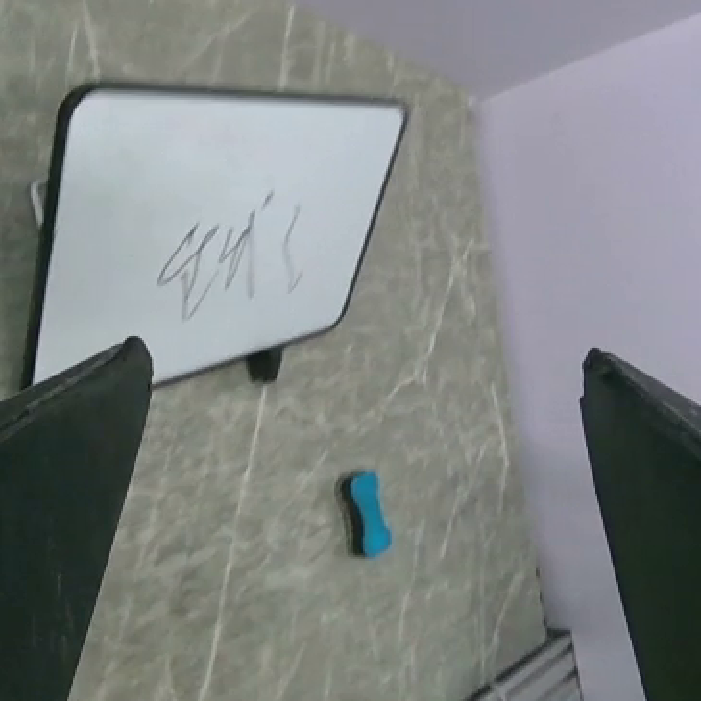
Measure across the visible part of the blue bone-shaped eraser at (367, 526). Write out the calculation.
True span ≈ 7.1 cm
Edges: (358, 474), (373, 555)
Span in pixels = √((373 - 358)² + (555 - 474)²) = 82 px
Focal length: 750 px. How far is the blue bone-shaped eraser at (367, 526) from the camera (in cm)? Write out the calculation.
Depth = focal length × true span / span in pixels = 750 × 7.1 / 82 = 64.9 cm
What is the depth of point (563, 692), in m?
0.897
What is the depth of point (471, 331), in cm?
90.2
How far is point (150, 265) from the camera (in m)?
0.459
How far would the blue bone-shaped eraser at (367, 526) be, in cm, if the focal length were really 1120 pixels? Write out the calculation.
Depth = focal length × true span / span in pixels = 1120 × 7.1 / 82 = 97.0 cm
